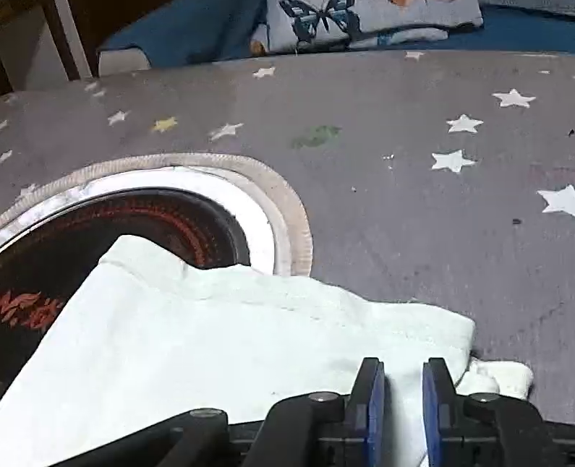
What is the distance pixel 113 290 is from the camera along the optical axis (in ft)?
0.755

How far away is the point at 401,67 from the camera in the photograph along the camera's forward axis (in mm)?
423

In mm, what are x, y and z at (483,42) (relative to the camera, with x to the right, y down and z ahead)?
(511, -525, 1322)

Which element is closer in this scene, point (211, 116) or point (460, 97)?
point (460, 97)

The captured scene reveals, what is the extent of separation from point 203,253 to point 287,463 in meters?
0.222

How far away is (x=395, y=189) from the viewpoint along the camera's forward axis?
11.23 inches

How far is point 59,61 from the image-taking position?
2770mm

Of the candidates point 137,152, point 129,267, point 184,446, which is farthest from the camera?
point 137,152

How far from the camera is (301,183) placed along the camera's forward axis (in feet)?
1.030

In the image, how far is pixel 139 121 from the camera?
0.470 metres

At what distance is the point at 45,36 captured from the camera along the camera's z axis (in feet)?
8.837

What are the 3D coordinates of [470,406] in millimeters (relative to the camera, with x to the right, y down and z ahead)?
(34, 33, 95)

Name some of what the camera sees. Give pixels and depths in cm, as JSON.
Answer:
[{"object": "white garment", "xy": [200, 345], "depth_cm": 18.6}, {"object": "round black hob plate", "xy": [40, 288], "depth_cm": 30.9}]

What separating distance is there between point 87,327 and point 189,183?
0.161m

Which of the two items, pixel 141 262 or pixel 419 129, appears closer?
pixel 141 262

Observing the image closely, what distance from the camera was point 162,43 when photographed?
146.9 cm

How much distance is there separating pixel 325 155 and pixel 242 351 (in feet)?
0.601
